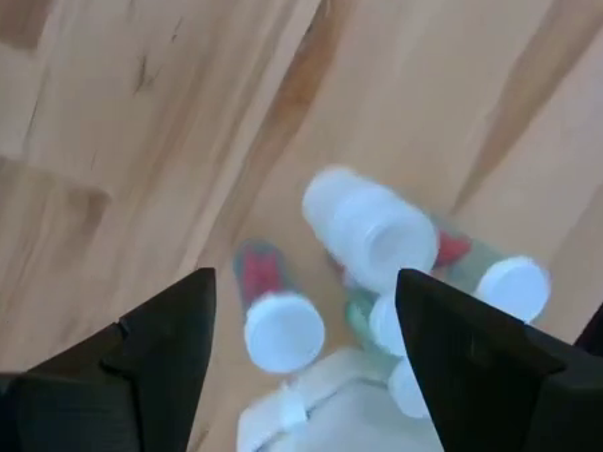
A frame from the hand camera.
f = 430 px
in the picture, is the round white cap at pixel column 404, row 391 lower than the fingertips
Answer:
yes
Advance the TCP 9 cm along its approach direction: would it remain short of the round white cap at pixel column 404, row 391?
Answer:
no
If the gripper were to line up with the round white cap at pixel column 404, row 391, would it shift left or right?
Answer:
right
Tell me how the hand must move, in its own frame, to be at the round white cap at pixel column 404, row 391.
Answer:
right 4.4 cm, down 7.6 cm, forward 4.9 cm
